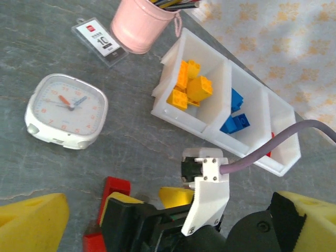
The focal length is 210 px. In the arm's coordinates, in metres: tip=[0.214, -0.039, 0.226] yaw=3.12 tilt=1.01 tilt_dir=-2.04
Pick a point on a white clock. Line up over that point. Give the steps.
White clock: pixel (66, 111)
Going straight down, the gripper lands at: (74, 212)
Gap right in the picture ~ -0.035 m
Gap up in the picture ~ 0.120 m
Picture right, in the arm's axes = (cos(yaw), sin(yaw)) = (cos(3.12), sin(3.12)) = (-1.000, 0.022)
Picture up, in the arm's axes = (-sin(yaw), cos(yaw)) = (-0.022, -1.000)
Move = gap right * picture right + gap up * picture up = -0.035 * (-1.000, 0.022) + 0.120 * (-0.022, -1.000) = (0.032, -0.121) m
Target = tip + move = (0.214, -0.039) + (0.032, -0.121) = (0.246, -0.160) m
Distance to move = sqrt(0.032**2 + (-0.121)**2) = 0.125 m
Lined up before the move (within 0.02 m)? 0.125 >= 0.02, so no
